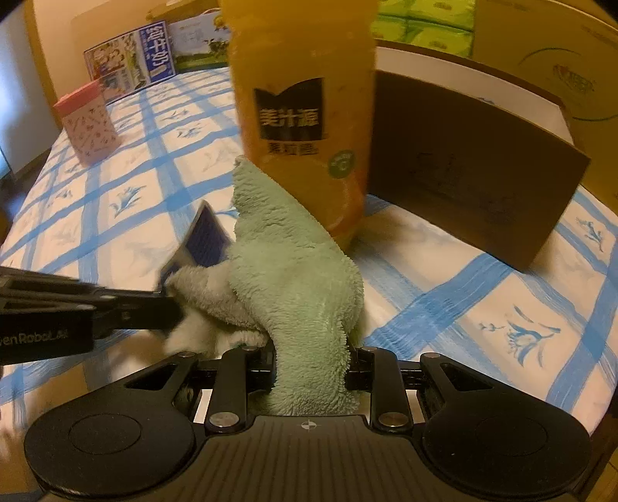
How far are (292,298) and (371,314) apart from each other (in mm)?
90

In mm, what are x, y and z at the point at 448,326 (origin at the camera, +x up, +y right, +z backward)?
(-39, 93, -174)

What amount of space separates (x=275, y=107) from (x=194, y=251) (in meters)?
0.101

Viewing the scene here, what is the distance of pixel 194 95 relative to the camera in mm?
530

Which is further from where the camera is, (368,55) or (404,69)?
(404,69)

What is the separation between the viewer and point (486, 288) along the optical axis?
0.190 meters

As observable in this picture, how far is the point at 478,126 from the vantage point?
0.152 meters

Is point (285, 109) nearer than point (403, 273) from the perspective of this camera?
Yes

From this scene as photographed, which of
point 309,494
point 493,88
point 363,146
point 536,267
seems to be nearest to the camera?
point 309,494

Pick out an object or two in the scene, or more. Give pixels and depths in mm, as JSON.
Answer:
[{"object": "fluffy pale-green cloth", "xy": [293, 270], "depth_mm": 122}]

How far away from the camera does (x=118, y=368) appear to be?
163 mm

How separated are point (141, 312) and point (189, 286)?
0.105ft

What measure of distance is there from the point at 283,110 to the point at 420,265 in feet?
0.486

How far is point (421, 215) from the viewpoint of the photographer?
242mm

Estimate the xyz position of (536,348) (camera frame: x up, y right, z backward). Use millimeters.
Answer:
(-59, 163, -153)

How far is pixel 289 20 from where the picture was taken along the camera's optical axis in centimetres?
9.7

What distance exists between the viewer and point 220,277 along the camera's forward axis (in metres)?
0.146

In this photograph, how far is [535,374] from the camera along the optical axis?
14.1 centimetres
